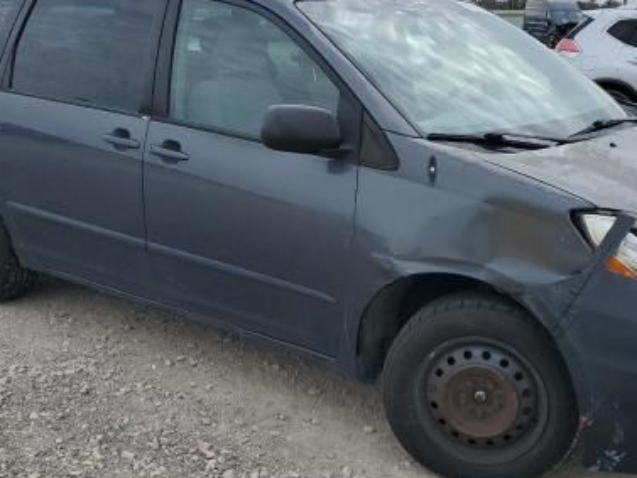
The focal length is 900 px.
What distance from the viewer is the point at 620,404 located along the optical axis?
2.65 m

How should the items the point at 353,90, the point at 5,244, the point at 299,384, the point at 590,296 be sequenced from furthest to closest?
the point at 5,244 > the point at 299,384 > the point at 353,90 > the point at 590,296

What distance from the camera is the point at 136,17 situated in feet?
13.0

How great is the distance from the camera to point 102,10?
4.14 m

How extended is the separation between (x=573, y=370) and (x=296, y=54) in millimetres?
1568

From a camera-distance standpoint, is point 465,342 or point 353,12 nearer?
point 465,342

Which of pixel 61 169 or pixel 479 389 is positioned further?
pixel 61 169

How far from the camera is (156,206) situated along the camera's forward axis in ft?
12.4

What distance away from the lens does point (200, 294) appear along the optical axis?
12.3ft

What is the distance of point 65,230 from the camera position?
4253 mm

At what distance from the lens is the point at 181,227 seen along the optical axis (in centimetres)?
370

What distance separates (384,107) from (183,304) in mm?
1291

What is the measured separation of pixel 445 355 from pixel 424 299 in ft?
0.85

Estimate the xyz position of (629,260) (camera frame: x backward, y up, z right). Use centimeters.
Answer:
(-262, -7, 93)

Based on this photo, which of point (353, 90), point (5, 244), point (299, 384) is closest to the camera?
point (353, 90)

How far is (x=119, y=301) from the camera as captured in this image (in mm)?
4936

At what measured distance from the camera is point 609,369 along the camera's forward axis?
2636 mm

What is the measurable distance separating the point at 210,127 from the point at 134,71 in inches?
21.1

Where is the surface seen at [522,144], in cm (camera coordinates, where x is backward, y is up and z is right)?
(-313, 33, 72)

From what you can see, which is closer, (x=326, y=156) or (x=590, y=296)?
(x=590, y=296)

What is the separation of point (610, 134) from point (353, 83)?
3.56 feet

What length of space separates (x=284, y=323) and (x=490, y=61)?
139 cm

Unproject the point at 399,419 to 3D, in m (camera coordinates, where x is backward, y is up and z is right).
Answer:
(-3.15, -0.64, 0.29)
